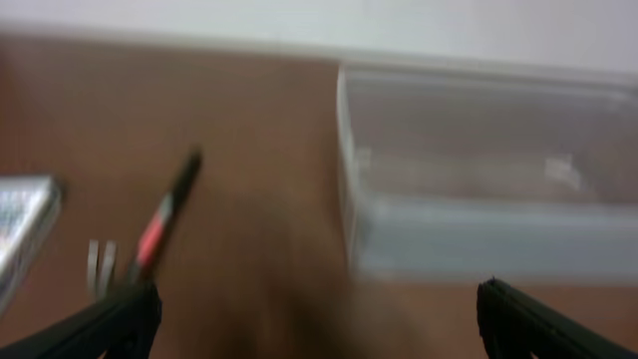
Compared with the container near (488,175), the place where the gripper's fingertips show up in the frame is lower.
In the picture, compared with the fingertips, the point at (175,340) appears lower.
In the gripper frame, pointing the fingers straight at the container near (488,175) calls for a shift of 19.1 centimetres to the right and 8.4 centimetres down.
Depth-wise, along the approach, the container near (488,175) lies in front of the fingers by 26.1 centimetres.
